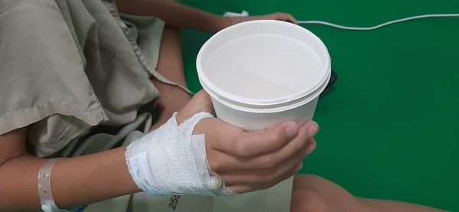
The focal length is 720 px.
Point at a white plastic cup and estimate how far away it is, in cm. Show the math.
Location: (264, 73)
Edge pixels: (198, 75), (330, 72)
Size in pixels = sqrt((330 - 198)**2 + (75 - 72)**2) = 132 px
Real size ~ 11.3 cm
Distance = focal length * real size / size in pixels = 720 * 11.3 / 132 = 61.6 cm
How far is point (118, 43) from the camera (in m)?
0.745
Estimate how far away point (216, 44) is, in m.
0.612
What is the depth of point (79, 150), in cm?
72.2
